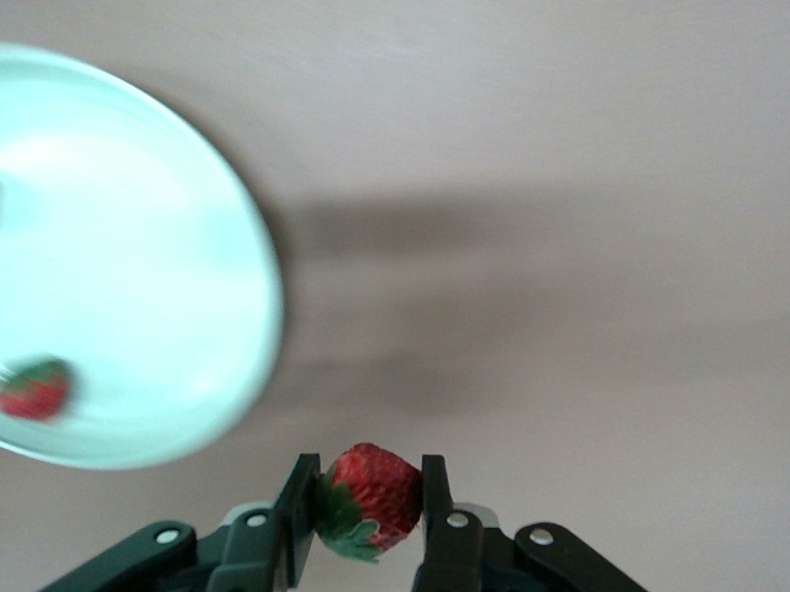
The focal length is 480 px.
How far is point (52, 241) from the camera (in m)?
0.231
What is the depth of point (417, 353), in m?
0.257
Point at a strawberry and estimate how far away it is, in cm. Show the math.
Pixel: (367, 500)
Endpoints: (333, 549), (399, 457)
Apparent size = sqrt((399 - 333)^2 + (549 - 457)^2) = 113 px
True size: about 3.2 cm
Distance from the camera = focal length * true size / apparent size = 480 * 3.2 / 113 = 13.6 cm
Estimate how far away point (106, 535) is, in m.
0.295
